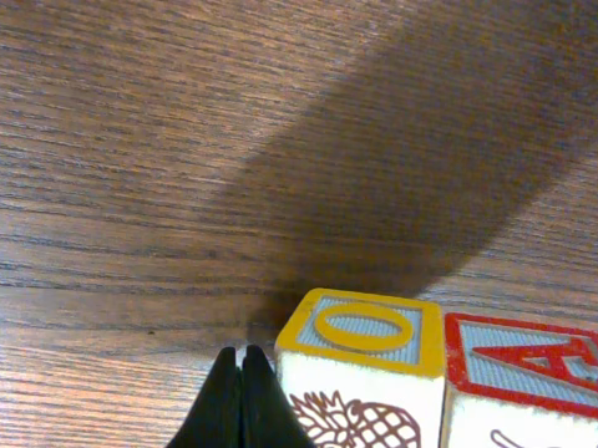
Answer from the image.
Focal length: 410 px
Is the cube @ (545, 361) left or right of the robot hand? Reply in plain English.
In this image, the cube @ (545, 361) sits on the gripper's right.
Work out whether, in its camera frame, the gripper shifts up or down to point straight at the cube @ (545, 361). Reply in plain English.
The gripper, to aim squarely at the cube @ (545, 361), must move in the image up.
